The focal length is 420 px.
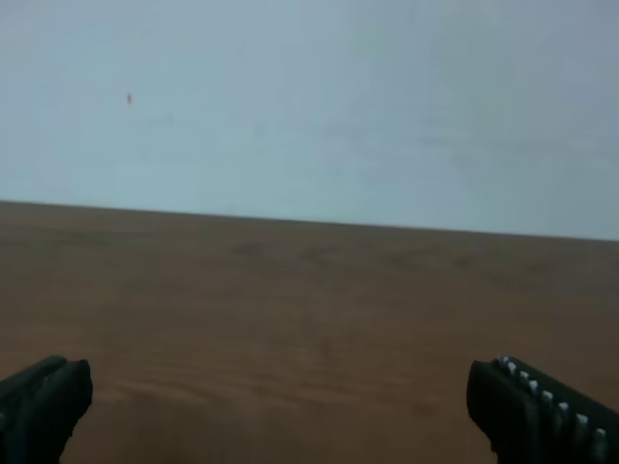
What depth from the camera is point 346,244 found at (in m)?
0.592

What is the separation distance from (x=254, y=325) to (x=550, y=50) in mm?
515

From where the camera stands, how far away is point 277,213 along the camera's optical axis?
24.98 inches

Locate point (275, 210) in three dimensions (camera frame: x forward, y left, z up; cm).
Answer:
(63.2, 5.2, 3.2)

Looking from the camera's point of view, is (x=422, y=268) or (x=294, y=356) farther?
(x=422, y=268)

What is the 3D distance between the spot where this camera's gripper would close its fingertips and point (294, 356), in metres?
0.295

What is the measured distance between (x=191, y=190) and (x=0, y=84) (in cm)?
28.4

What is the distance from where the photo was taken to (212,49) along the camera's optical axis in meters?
0.529

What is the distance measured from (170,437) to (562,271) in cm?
54.0

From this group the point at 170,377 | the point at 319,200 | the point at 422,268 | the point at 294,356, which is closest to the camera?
the point at 170,377

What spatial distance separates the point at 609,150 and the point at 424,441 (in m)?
0.542

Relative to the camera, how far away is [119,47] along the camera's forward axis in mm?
519

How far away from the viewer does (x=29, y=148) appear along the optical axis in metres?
0.564

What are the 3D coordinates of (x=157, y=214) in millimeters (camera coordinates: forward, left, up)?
(609, 225, 26)

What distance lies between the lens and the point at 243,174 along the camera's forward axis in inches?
23.77

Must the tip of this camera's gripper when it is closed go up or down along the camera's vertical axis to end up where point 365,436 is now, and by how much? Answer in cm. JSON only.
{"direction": "down", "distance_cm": 11.7}

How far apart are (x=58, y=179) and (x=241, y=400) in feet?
1.499

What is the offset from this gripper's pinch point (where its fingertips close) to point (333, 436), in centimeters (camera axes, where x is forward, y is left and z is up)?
(21.3, -2.4, -11.6)

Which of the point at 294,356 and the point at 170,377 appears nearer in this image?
the point at 170,377

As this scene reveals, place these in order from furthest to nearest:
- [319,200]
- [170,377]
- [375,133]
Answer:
[319,200], [375,133], [170,377]

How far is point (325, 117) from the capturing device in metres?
0.577

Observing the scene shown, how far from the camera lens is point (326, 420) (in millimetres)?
320

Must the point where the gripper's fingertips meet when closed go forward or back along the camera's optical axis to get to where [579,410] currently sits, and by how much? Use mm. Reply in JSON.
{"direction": "back", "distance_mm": 23}

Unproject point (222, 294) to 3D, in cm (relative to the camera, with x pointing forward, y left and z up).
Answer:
(45.0, 9.5, -6.8)

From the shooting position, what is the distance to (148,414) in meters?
0.303

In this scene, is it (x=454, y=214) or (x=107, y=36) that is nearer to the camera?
(x=107, y=36)

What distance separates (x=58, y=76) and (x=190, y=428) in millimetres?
483
